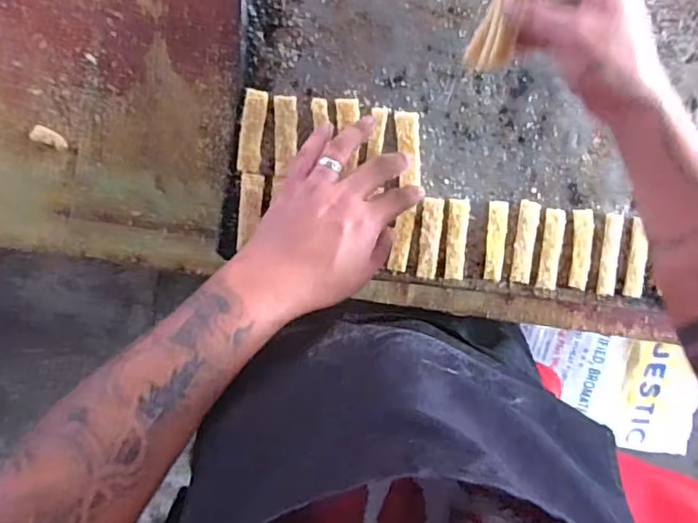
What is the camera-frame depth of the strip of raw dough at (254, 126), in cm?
50.0
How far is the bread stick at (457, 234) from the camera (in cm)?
51.6
